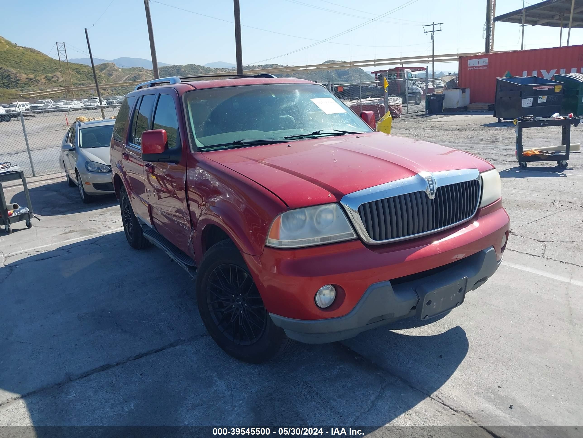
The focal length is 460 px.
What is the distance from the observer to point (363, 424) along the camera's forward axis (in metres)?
2.67

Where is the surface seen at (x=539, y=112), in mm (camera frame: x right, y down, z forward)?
(9544, -4112, 17688)

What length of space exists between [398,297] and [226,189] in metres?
1.32

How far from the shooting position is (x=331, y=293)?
266 cm

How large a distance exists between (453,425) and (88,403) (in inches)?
90.5

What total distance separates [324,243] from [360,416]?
1.05m

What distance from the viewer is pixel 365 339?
3578 millimetres

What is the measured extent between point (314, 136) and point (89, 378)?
104 inches

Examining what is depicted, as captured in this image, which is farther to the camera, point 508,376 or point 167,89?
point 167,89

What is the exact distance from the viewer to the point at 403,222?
283cm

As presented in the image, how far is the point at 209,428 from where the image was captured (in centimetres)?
272

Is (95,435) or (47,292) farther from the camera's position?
(47,292)

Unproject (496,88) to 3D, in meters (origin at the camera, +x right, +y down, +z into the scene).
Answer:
(8.38, -5.33, 18.78)

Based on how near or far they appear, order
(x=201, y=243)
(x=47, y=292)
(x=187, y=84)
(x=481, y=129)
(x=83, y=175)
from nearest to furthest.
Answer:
(x=201, y=243)
(x=187, y=84)
(x=47, y=292)
(x=83, y=175)
(x=481, y=129)

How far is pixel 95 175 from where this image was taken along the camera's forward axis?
9.32 metres

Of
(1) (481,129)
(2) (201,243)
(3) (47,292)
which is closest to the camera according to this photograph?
(2) (201,243)

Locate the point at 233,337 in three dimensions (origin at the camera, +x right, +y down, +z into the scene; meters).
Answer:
(-0.42, 0.86, 3.36)

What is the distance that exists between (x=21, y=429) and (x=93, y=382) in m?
0.53

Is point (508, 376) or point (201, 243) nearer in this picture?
point (508, 376)

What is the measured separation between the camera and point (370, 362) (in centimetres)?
327

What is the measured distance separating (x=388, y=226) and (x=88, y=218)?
719 cm

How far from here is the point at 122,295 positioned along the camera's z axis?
15.8 ft

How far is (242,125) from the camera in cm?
404
